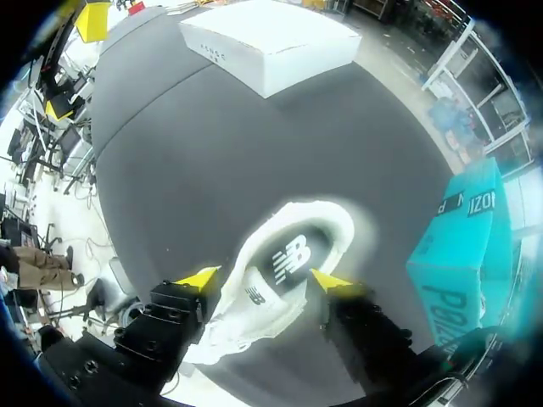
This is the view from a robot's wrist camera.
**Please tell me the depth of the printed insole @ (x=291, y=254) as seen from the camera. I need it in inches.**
7.6 in

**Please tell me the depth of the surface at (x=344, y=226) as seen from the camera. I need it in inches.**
5.3 in

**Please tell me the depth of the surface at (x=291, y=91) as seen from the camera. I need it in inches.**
11.4 in

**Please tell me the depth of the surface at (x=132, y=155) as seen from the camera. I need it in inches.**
10.8 in

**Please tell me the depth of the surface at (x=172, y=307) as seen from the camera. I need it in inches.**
2.9 in

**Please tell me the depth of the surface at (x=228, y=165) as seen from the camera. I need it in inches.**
10.4 in

